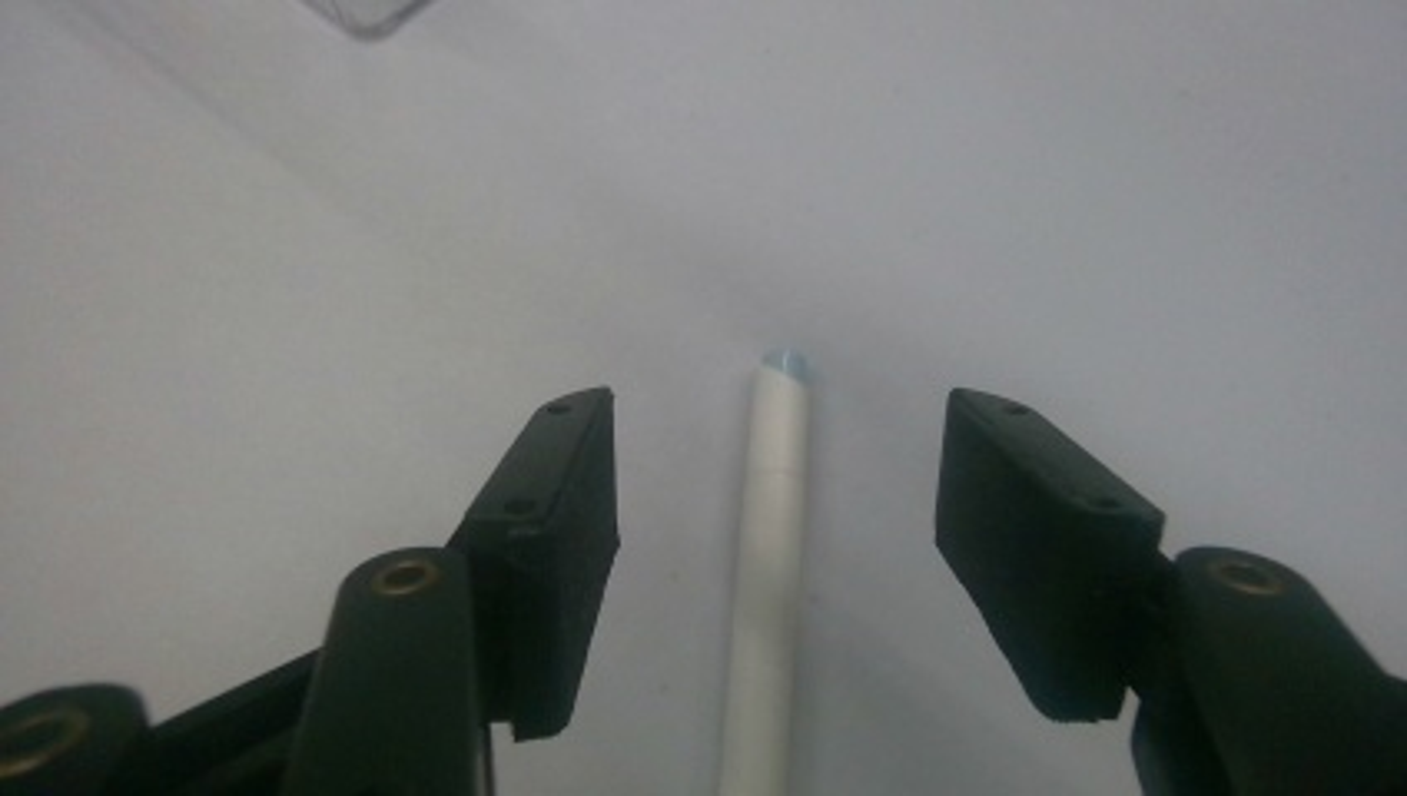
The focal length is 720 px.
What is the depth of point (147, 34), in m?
0.196
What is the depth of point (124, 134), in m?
0.185
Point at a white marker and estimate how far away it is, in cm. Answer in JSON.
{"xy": [774, 489], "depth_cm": 14.8}
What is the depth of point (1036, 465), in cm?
7.6
